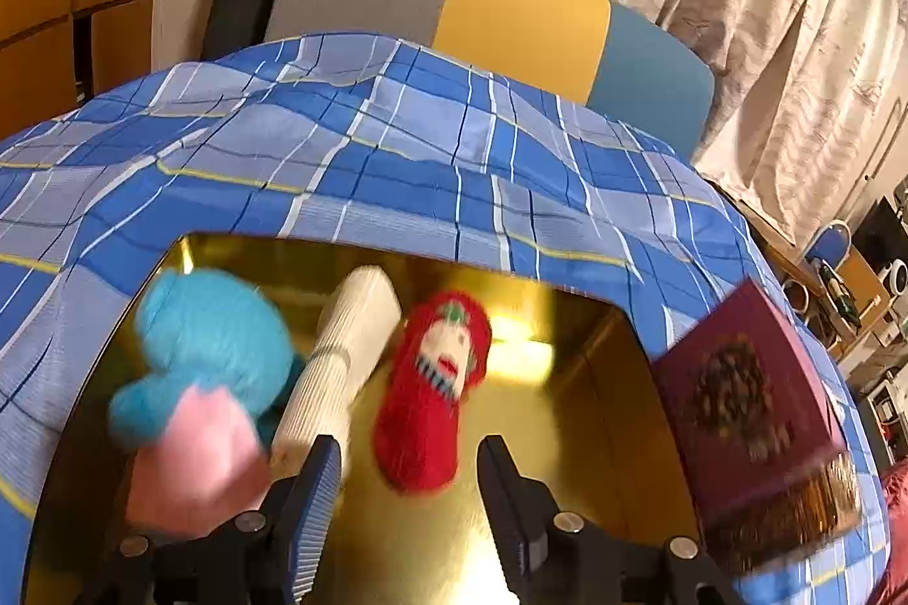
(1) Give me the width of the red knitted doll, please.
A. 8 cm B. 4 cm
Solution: B
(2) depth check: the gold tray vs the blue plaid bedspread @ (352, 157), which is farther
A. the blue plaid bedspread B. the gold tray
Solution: A
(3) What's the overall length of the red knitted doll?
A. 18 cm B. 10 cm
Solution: B
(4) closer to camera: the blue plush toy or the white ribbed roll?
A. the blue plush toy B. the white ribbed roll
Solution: A
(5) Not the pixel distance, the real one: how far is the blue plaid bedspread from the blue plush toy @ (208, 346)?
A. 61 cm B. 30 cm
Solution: B
